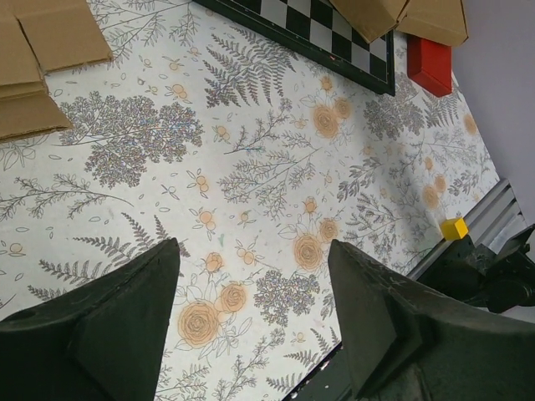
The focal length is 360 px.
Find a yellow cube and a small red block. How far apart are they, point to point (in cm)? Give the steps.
Yellow cube: at (453, 228), depth: about 53.3 cm
Small red block: at (430, 63), depth: about 57.9 cm
Difference across the image: about 26.6 cm
Depth difference = 57.9 - 53.3 = 4.6 cm
Distance = sqrt(difference across the image^2 + depth difference^2) = sqrt(26.6^2 + 4.6^2) = 27.0 cm
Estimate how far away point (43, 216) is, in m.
0.278
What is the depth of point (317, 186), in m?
0.433
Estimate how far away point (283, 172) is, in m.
0.410
